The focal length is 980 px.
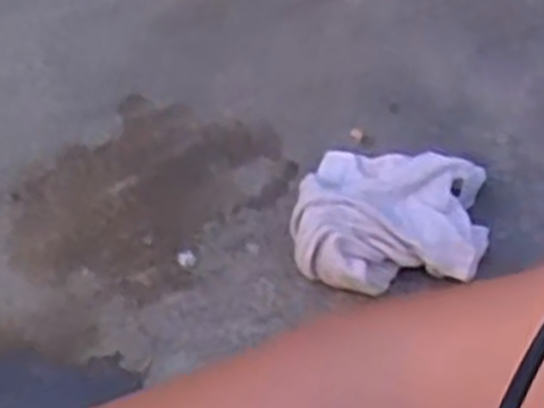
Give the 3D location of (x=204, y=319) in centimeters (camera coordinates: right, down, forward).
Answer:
(-6.7, 11.3, 96.3)

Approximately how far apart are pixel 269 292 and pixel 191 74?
0.296 meters

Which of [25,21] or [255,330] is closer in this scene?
[255,330]

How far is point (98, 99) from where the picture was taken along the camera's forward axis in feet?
3.590

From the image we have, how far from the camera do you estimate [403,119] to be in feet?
3.699

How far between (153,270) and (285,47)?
1.068ft

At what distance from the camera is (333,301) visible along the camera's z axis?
976 millimetres

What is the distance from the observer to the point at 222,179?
3.462ft

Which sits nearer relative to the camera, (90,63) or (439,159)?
(439,159)

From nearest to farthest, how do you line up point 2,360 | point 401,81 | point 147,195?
point 2,360
point 147,195
point 401,81

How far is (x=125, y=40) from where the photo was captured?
1146mm

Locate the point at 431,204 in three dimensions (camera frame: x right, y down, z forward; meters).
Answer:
(0.158, 0.001, 0.985)

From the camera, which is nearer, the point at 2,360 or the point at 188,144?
the point at 2,360

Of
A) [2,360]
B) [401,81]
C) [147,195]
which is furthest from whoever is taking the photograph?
[401,81]

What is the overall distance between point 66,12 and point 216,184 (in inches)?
11.69

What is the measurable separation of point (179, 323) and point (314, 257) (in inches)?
5.80

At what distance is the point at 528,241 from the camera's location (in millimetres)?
1023

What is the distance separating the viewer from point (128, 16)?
3.833 ft

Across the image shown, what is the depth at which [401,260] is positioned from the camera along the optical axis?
3.161ft

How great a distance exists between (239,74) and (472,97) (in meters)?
0.267

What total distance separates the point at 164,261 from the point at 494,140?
39.5 cm

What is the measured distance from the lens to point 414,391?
1.020ft

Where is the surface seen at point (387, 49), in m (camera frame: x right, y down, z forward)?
(0.135, -0.180, 1.171)
